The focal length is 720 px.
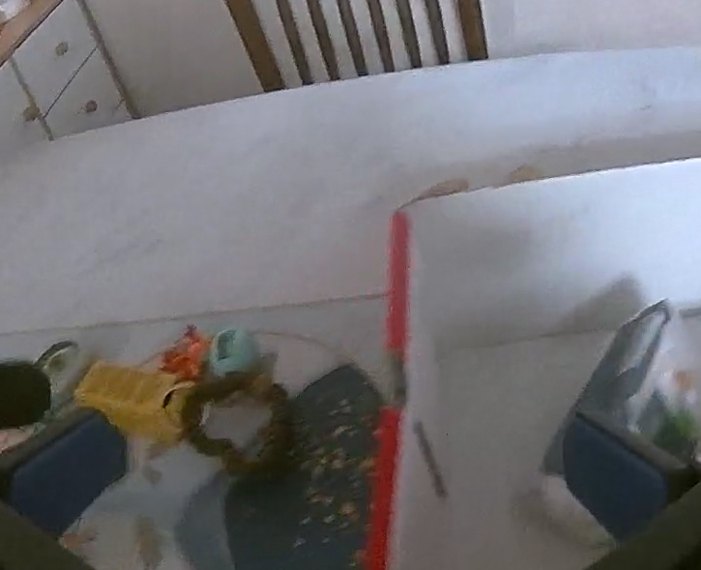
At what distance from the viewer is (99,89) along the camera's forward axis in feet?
4.48

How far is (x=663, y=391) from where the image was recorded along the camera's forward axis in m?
0.29

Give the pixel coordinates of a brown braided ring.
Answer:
(243, 432)

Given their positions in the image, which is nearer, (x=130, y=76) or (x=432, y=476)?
(x=432, y=476)

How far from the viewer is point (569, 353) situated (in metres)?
0.40

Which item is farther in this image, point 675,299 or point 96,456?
point 675,299

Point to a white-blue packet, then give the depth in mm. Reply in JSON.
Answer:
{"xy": [634, 364], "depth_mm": 307}

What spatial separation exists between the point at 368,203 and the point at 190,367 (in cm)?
18.7

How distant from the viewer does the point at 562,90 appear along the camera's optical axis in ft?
1.93

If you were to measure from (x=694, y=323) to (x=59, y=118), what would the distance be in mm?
1167

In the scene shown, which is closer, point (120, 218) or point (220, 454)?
point (220, 454)

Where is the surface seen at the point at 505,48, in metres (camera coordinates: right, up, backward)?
(0.308, 0.465, -1.351)

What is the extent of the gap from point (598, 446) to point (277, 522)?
290 millimetres

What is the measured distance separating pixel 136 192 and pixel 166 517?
0.36 meters

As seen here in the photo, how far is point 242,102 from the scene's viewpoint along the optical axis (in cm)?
72.0

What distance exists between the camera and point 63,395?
0.47m

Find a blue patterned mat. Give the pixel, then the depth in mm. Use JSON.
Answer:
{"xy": [291, 519], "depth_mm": 370}

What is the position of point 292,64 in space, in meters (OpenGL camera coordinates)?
(-0.112, 0.426, -1.349)

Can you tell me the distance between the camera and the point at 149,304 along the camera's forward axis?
530 mm

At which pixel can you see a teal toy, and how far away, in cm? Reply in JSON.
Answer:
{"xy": [235, 349], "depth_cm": 44.4}

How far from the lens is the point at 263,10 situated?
1272 mm
